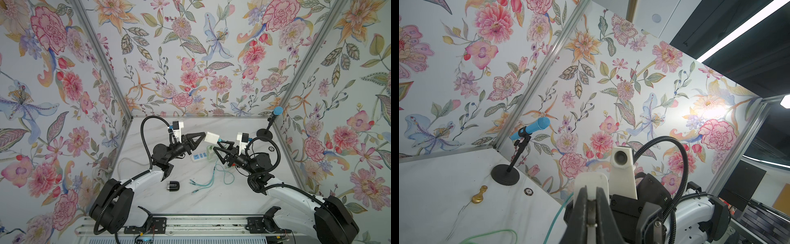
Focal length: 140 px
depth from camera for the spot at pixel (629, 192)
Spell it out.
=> eight inches
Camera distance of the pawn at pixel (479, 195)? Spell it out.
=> seventeen inches
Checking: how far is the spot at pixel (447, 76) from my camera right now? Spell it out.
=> sixteen inches
